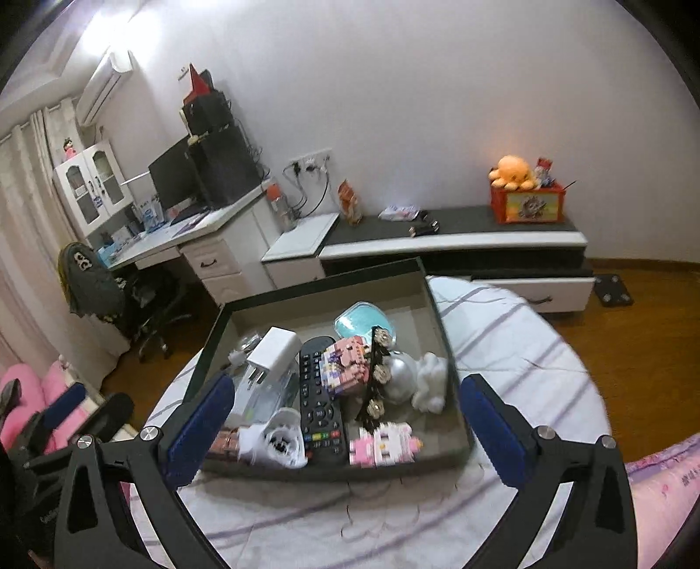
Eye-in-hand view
1. depth check: the orange toy box at (x=525, y=201) vs the black remote at (x=320, y=403), which is farther
My answer is the orange toy box.
2. depth check: the spot at pixel (x=455, y=429) vs the white charger at (x=274, y=355), which is farther
My answer is the white charger at (x=274, y=355).
3. depth check: the teal case at (x=363, y=322) vs the black flowered hair clip at (x=376, y=372), which is farther
My answer is the teal case.
4. depth check: the low cabinet at (x=451, y=237) vs the spot at pixel (x=387, y=437), which is farther
My answer is the low cabinet at (x=451, y=237).
5. depth check: the spot at pixel (x=292, y=136) vs the spot at pixel (x=540, y=141), which is farther
My answer is the spot at pixel (x=292, y=136).
6. depth check: the spot at pixel (x=369, y=261) vs the spot at pixel (x=185, y=384), which is farther
My answer is the spot at pixel (x=369, y=261).
7. What's the range from the camera to the spot at pixel (x=207, y=193)?
Looks like 1.110 m.
